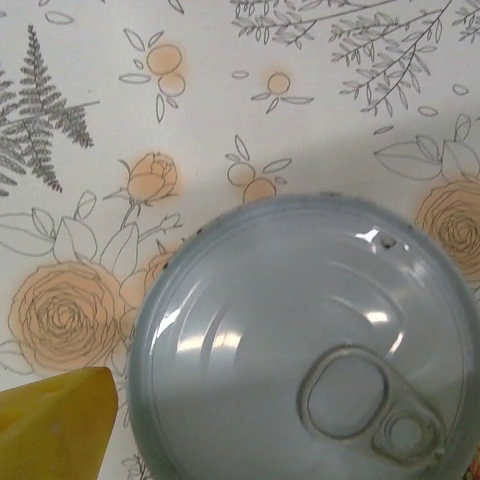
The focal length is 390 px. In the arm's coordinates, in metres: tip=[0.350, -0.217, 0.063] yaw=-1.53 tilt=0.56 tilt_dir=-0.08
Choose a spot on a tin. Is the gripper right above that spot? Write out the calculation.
Tin: at (310, 340)
Going straight down, the gripper lands at: (290, 383)
Error right in the image ~ 0.003 m
Error up in the image ~ 0.013 m
Image right, in the arm's axes = (cos(yaw), sin(yaw)) = (cos(-1.53), sin(-1.53)) = (0.041, -0.999)
Image up, in the arm's axes = (-sin(yaw), cos(yaw)) = (0.999, 0.041)
Move = error right * image right + error up * image up = 0.003 * (0.041, -0.999) + 0.013 * (0.999, 0.041) = (0.013, -0.002) m
Target = tip + move = (0.350, -0.217) + (0.013, -0.002) = (0.363, -0.219) m
Length of the move = sqrt(0.013**2 + (-0.002)**2) = 0.013 m
Lined up (within 0.02 m)? 0.013 < 0.02, so yes
